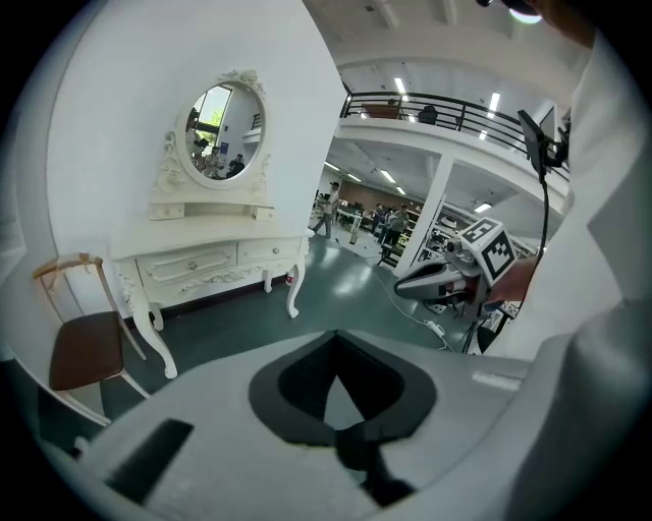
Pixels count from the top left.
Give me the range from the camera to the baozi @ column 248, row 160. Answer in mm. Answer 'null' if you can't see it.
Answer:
null
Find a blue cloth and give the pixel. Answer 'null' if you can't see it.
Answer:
null
Locate a dressing table with one point. Answer 'null' if you can't see it.
Answer:
column 204, row 266
